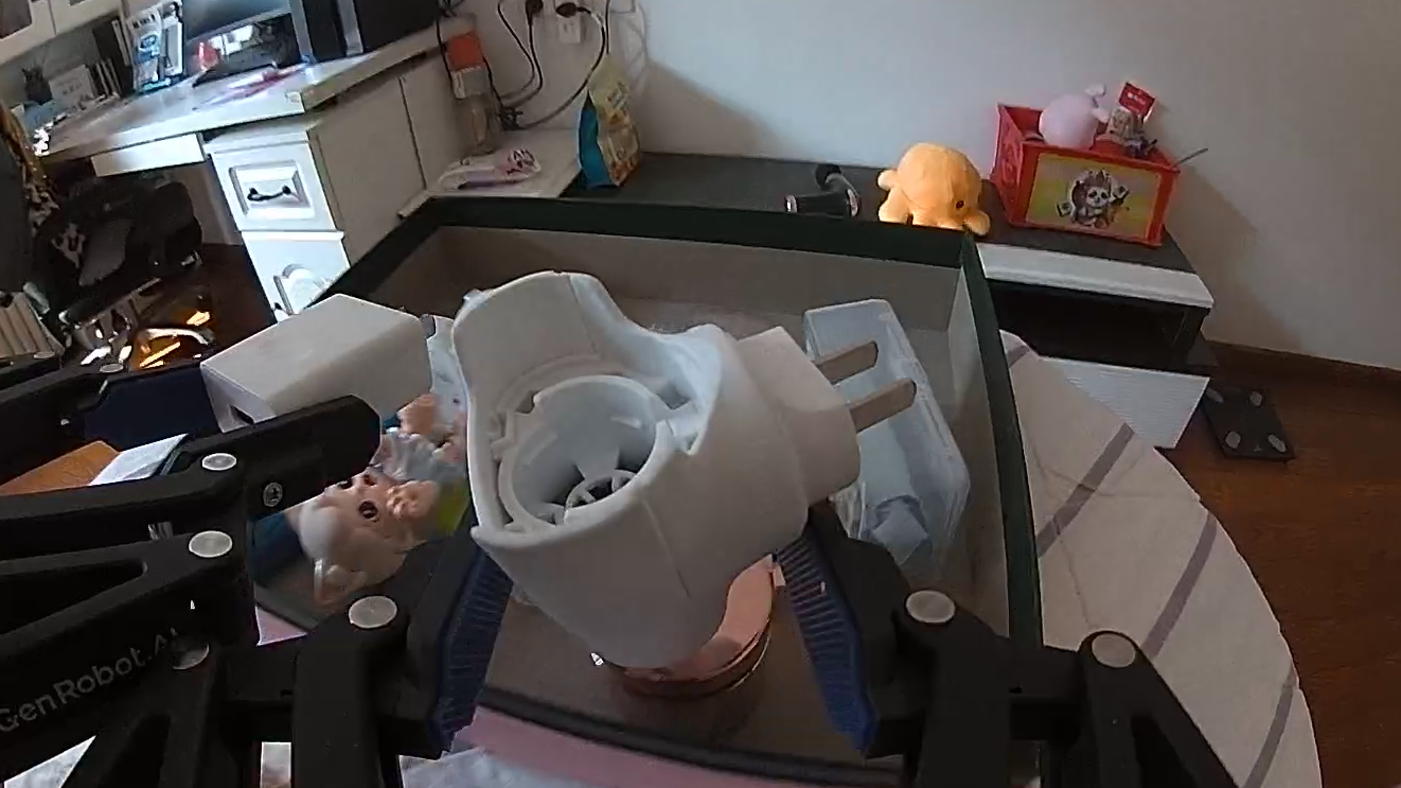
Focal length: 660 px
Tell me the distance from the camera to the white plug-in housing at pixel (x=719, y=437).
Looking through the camera, the white plug-in housing at pixel (x=719, y=437) is about 8.5 cm away.
The white plug-in housing at pixel (x=719, y=437) — how wide is it in reality?
Side to side, the width of the white plug-in housing at pixel (x=719, y=437) is about 5.8 cm.
